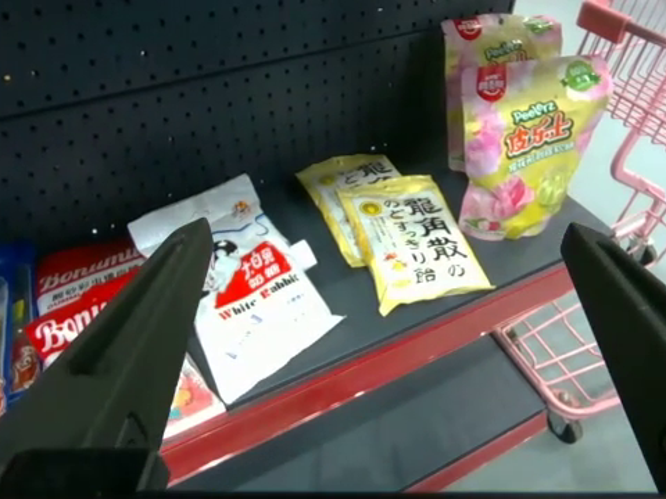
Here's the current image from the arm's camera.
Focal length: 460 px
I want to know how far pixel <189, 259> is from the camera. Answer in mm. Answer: 112 mm.
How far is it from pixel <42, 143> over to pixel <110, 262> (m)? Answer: Looks like 0.140 m.
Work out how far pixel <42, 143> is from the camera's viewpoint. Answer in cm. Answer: Roughly 48.4 cm.
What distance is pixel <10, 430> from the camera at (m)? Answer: 0.069 m or so.
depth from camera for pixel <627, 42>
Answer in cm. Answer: Depth: 51.6 cm.
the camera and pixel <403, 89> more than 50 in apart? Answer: no
